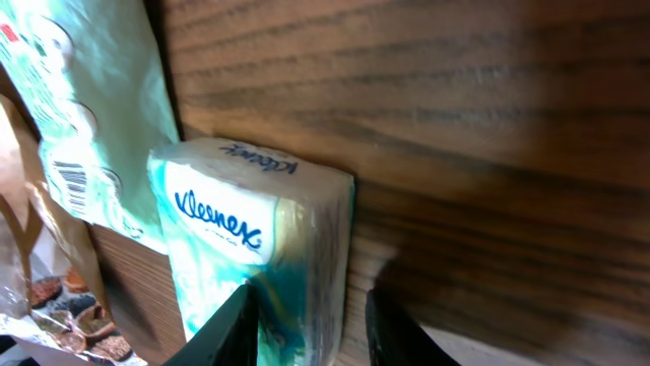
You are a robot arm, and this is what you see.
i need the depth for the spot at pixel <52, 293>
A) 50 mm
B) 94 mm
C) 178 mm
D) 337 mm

C) 178 mm

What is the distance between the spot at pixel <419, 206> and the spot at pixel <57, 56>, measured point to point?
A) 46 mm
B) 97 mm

B) 97 mm

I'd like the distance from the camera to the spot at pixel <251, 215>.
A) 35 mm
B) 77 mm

B) 77 mm

